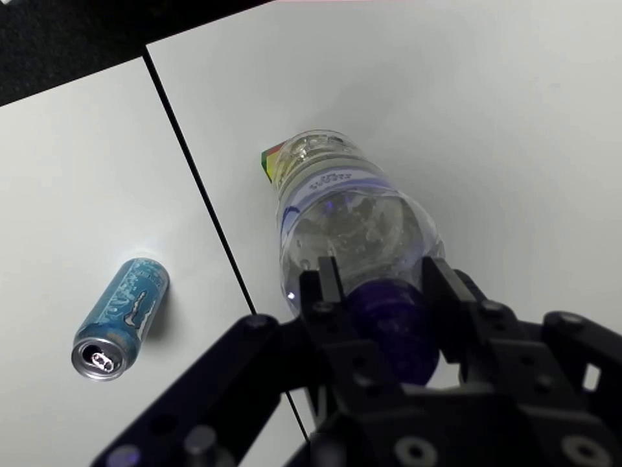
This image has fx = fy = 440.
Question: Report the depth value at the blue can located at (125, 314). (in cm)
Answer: approximately 46.0 centimeters

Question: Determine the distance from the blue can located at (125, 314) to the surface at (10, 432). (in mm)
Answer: approximately 420 millimeters

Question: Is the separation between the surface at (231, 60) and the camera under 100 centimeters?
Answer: yes

